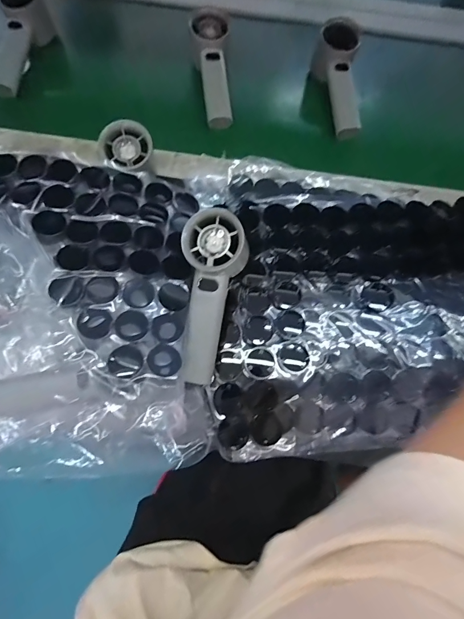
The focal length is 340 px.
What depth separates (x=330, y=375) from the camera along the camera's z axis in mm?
343

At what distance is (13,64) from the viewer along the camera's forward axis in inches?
18.28

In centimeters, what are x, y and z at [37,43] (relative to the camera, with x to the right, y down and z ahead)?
(-28.6, -39.1, 50.5)

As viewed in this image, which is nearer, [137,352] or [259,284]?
[137,352]

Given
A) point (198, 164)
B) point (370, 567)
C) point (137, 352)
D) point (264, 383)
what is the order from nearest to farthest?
1. point (370, 567)
2. point (137, 352)
3. point (264, 383)
4. point (198, 164)

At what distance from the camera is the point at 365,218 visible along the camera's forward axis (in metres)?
0.38

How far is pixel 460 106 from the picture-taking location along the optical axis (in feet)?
1.73

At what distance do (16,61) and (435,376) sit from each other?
0.65m

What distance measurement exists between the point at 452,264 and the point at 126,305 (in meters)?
0.34

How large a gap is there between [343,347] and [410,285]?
97mm

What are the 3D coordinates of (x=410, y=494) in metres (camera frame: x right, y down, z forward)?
(0.069, 0.072, 0.134)

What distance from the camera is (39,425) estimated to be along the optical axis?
1.079 ft

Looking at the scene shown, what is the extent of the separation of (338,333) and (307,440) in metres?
0.11

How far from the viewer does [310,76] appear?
526 mm

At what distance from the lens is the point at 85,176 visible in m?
0.35

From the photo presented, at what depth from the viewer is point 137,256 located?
327 millimetres

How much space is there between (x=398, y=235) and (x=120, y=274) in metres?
0.29

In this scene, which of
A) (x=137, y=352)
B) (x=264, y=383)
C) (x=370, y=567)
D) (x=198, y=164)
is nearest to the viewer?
(x=370, y=567)

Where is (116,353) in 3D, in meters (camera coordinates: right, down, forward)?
(-0.099, 0.038, 0.295)

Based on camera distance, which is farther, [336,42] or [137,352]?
[336,42]

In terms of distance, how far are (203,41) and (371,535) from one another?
56.1 centimetres

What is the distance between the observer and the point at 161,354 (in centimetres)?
30.0

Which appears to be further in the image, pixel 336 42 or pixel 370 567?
pixel 336 42
